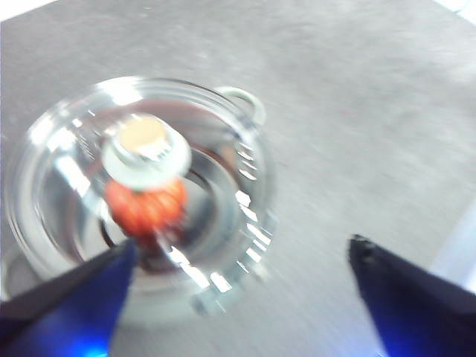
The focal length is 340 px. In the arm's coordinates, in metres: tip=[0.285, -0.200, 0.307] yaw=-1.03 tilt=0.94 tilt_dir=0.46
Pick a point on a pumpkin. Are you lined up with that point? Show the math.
Pumpkin: pixel (146, 207)
Where the gripper would land if lowered vertically: (218, 347)
Gap right in the image ≈ -0.075 m
Gap up in the image ≈ 0.101 m
Image right, in the arm's axes = (cos(yaw), sin(yaw)) = (cos(-1.03), sin(-1.03)) = (0.515, -0.857)
Image up, in the arm's axes = (-sin(yaw), cos(yaw)) = (0.857, 0.515)
Move = gap right * image right + gap up * image up = -0.075 * (0.515, -0.857) + 0.101 * (0.857, 0.515) = (0.048, 0.116) m
Target = tip + move = (0.285, -0.200) + (0.048, 0.116) = (0.333, -0.084) m
Distance to move = sqrt(0.048^2 + 0.116^2) = 0.126 m
Lined up (within 0.02 m)? 0.126 >= 0.02, so no
